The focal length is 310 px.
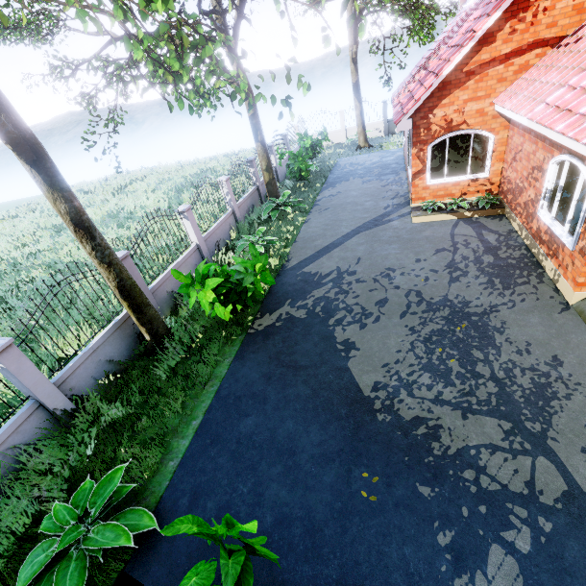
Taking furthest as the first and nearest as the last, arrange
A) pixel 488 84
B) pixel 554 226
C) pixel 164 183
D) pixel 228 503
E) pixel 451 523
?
pixel 164 183 → pixel 488 84 → pixel 554 226 → pixel 228 503 → pixel 451 523

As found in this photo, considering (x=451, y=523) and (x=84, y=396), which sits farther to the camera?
(x=84, y=396)

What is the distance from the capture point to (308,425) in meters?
5.69

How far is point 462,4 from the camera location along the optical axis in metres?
15.7

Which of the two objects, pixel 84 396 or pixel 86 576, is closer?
pixel 86 576

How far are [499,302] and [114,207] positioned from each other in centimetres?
2434

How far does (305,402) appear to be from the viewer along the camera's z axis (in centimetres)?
612

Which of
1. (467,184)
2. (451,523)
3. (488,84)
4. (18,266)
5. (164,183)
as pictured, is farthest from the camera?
(164,183)

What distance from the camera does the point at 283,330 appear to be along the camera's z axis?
316 inches

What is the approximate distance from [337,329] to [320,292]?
1739 millimetres

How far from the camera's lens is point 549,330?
6323 millimetres

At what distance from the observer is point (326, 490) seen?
4730 mm

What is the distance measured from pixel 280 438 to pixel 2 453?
505cm

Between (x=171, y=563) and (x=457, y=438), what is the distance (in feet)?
15.4

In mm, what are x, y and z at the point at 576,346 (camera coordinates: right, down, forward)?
(5370, 1011, 5906)

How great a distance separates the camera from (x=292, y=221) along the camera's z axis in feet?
45.8

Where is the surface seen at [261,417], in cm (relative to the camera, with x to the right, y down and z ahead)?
(-62, 245, 603)

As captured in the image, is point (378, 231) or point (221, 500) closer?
point (221, 500)

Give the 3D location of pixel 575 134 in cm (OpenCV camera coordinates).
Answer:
(489, -273, 543)

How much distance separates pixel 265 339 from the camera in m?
7.90

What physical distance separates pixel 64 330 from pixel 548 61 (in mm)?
16017

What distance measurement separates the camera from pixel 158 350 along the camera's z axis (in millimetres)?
7982

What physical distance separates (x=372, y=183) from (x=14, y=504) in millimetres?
16975
